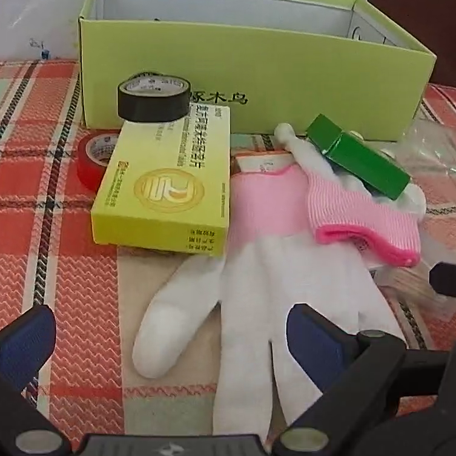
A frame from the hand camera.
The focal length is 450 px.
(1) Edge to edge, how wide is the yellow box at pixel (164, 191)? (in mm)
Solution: Close to 64 millimeters.
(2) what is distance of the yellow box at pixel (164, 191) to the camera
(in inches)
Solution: Approximately 8.9 inches.
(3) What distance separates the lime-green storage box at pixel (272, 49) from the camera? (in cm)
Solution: I'd estimate 29.7 centimeters.
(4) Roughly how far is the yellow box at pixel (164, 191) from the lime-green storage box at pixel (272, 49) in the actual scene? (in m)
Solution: roughly 0.144 meters
